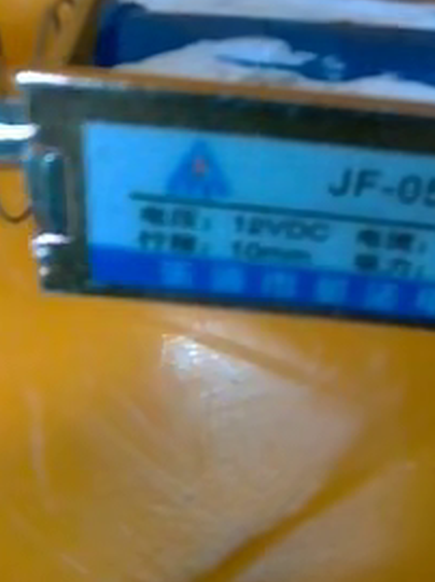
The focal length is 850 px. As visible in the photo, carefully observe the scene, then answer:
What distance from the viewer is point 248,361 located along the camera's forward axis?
0.230 feet

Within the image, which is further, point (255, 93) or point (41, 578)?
point (41, 578)

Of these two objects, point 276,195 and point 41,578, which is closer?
point 276,195

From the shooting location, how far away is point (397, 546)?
8.3 cm

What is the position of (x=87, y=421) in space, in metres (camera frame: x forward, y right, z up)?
(0.075, -0.012, -0.012)

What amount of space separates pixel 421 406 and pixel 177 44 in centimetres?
4.1

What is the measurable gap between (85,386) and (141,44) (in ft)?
0.121

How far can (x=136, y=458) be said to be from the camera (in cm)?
7.8

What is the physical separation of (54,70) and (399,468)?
5.2 cm

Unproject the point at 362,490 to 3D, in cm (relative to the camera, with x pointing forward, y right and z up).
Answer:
(7.9, 1.4, -1.9)

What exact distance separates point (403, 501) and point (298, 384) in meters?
0.018

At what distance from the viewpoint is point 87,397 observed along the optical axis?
0.074 m

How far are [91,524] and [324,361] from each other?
31 mm

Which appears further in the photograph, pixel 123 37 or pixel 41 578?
pixel 41 578

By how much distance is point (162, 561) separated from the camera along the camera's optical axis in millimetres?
87

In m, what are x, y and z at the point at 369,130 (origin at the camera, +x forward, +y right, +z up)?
(0.040, 0.007, 0.007)

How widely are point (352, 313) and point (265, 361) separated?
0.025 metres

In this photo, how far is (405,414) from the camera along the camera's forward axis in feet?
0.239

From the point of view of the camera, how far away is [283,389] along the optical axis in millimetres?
72

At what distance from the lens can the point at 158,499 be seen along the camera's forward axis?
0.266 feet

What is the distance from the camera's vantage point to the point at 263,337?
0.069 metres
